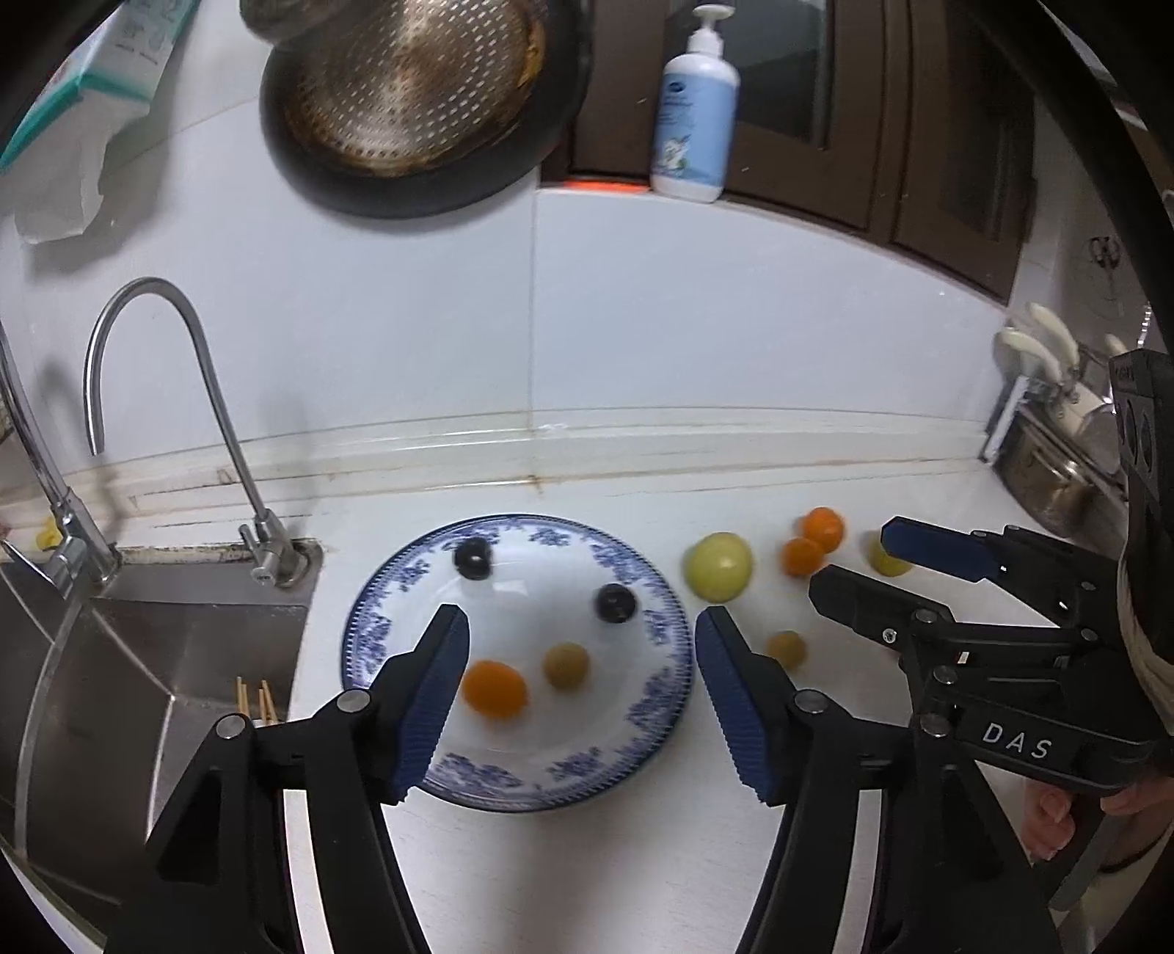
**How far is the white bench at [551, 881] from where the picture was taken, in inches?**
The camera is separated from the white bench at [551, 881] by 6.3 in.

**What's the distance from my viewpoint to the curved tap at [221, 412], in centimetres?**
The distance between the lens and the curved tap at [221, 412] is 21.9 cm.

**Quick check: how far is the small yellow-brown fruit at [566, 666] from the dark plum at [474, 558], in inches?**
The distance of the small yellow-brown fruit at [566, 666] from the dark plum at [474, 558] is about 4.0 in.

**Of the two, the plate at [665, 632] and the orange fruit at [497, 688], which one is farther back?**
As for the plate at [665, 632] and the orange fruit at [497, 688], the farther away is the plate.

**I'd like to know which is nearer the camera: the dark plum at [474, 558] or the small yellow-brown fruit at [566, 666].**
The dark plum at [474, 558] and the small yellow-brown fruit at [566, 666] differ in depth, and the closer of them is the small yellow-brown fruit.

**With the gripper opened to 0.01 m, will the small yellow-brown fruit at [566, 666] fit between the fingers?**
No

